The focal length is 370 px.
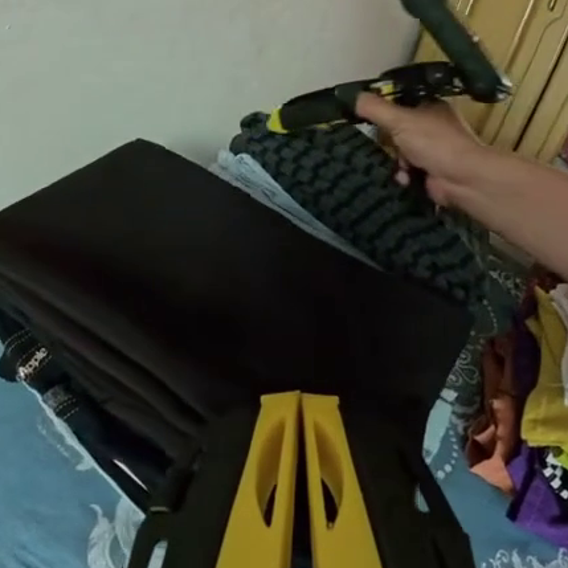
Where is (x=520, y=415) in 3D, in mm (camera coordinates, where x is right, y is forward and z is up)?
(315, 409, -151)

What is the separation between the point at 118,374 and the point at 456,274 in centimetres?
39.9

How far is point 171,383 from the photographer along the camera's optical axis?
0.204 meters

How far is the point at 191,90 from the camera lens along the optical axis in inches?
20.85

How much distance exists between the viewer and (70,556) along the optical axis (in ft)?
0.828

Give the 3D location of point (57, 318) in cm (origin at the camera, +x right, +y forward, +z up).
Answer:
(-14.6, 21.8, -1.3)

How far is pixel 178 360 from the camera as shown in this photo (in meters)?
0.213

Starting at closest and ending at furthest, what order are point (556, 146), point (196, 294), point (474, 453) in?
point (196, 294) → point (474, 453) → point (556, 146)

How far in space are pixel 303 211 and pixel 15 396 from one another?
437 millimetres

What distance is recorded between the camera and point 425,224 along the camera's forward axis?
1.501 ft

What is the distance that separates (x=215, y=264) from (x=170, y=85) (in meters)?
0.371

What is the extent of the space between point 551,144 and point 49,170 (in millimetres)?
1115

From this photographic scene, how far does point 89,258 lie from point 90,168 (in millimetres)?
97

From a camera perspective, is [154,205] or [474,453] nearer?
[154,205]

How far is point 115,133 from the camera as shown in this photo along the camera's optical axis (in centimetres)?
46.7

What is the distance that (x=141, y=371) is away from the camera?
20.9 centimetres

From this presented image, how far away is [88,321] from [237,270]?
109 millimetres

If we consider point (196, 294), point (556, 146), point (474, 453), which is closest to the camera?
point (196, 294)

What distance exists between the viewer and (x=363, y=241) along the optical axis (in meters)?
0.498

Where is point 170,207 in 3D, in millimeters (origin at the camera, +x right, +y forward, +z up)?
(-86, 285, 62)

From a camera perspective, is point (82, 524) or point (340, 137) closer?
point (82, 524)

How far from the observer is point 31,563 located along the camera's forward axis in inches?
9.34

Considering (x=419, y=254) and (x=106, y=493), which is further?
(x=419, y=254)
